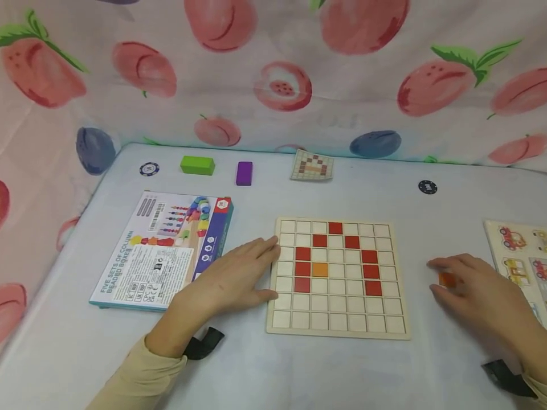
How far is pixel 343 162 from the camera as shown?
602mm

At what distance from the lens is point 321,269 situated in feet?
1.528

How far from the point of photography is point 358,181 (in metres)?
0.568

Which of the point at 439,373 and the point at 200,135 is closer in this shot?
the point at 439,373

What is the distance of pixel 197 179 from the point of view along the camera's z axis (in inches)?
22.99

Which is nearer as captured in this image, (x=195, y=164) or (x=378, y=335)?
(x=378, y=335)

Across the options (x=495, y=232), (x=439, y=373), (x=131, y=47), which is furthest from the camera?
(x=495, y=232)

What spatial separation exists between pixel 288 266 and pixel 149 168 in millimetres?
380

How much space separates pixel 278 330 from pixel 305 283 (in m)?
0.089

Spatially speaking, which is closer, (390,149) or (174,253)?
(174,253)

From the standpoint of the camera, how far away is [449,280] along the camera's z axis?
0.444 m

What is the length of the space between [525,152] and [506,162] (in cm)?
3.7

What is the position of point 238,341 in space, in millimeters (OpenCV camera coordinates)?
(-52, 226, 413)

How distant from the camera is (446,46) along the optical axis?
0.351 m

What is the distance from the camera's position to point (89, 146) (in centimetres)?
55.4

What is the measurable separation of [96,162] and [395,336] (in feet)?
2.124

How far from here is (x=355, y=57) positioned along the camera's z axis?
38.6 centimetres

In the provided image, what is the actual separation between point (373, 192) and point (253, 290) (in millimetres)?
334

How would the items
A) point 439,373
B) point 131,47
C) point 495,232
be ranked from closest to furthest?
point 439,373 → point 131,47 → point 495,232

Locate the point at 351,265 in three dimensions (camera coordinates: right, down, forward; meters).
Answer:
(0.136, 0.118, 0.466)

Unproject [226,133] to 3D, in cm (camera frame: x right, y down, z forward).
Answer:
(-9.5, -16.3, 57.4)

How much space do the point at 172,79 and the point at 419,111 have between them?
16.41 inches

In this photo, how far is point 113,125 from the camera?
0.575m
